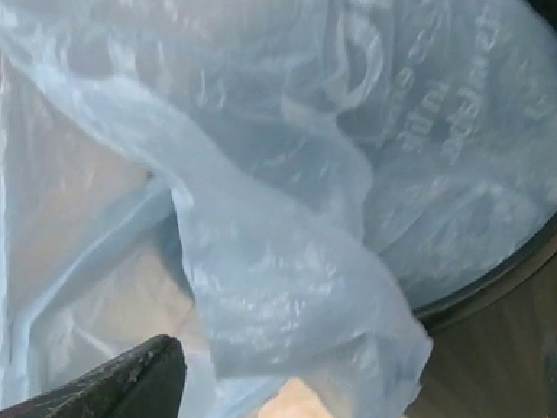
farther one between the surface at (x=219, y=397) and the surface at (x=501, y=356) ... the surface at (x=501, y=356)
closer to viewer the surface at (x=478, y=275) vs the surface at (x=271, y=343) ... the surface at (x=271, y=343)
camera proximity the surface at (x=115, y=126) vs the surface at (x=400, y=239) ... the surface at (x=115, y=126)
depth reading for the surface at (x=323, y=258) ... 17.8 centimetres
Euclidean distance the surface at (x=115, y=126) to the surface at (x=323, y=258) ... 6.7 centimetres
